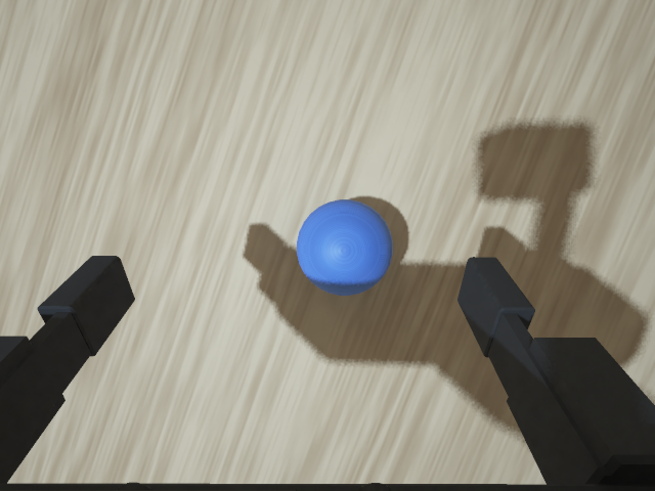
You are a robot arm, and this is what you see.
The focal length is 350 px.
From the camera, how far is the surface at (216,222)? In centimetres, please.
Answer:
18.2 centimetres.
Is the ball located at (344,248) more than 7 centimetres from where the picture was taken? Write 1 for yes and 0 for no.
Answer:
1
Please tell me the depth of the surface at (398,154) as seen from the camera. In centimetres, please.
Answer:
17.5 centimetres.
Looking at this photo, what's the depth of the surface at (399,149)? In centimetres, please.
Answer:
17.5 centimetres.
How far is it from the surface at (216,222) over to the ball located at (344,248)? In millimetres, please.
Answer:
80 millimetres.
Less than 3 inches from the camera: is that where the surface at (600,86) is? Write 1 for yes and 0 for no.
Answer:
0
